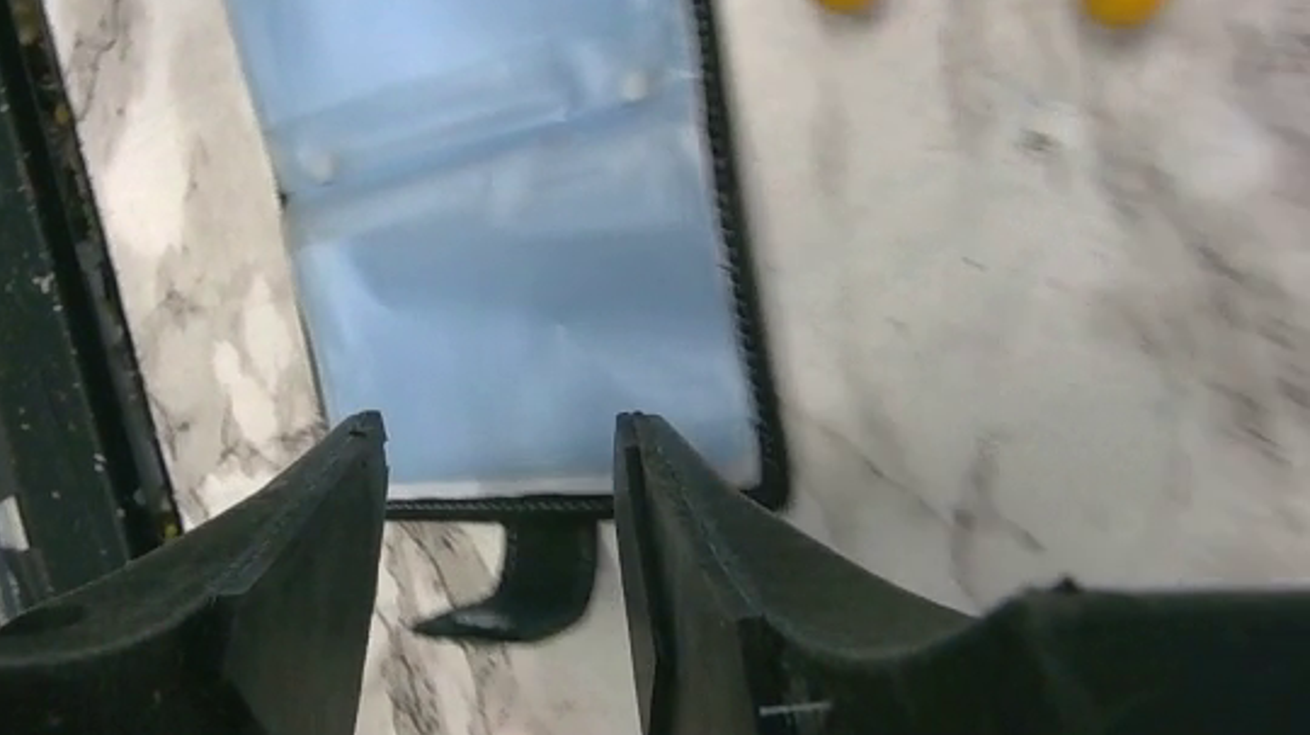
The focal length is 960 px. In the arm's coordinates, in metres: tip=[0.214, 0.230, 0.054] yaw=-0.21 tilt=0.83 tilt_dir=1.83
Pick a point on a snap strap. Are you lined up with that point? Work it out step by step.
Snap strap: at (534, 578)
Where the gripper would land if lowered straight down: (602, 385)
Offset right in the picture ≈ -0.016 m
Offset up in the picture ≈ -0.042 m
Picture right, in the arm's axes = (cos(yaw), sin(yaw)) = (cos(-0.21), sin(-0.21)) = (0.978, -0.208)
Picture up, in the arm's axes = (-sin(yaw), cos(yaw)) = (0.208, 0.978)
Move = offset right · picture right + offset up · picture up = -0.016 · (0.978, -0.208) + (-0.042) · (0.208, 0.978) = (-0.024, -0.038) m
Goal = tip + move = (0.214, 0.230) + (-0.024, -0.038) = (0.190, 0.192) m
Distance to move = √((-0.024)² + (-0.038)²) = 0.045 m
Lined up (within 0.02 m)? 0.045 ≥ 0.02, so no
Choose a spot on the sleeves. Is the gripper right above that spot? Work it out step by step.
Sleeves: at (483, 207)
Where the gripper would land if lowered straight down: (602, 385)
Offset right in the picture ≈ -0.025 m
Offset up in the picture ≈ 0.034 m
Picture right, in the arm's axes = (cos(yaw), sin(yaw)) = (cos(-0.21), sin(-0.21)) = (0.978, -0.208)
Picture up, in the arm's axes = (-sin(yaw), cos(yaw)) = (0.208, 0.978)
Move = offset right · picture right + offset up · picture up = -0.025 · (0.978, -0.208) + 0.034 · (0.208, 0.978) = (-0.017, 0.038) m
Goal = tip + move = (0.214, 0.230) + (-0.017, 0.038) = (0.197, 0.268) m
Distance to move = √((-0.017)² + 0.038²) = 0.042 m
Lined up (within 0.02 m)? 0.042 ≥ 0.02, so no
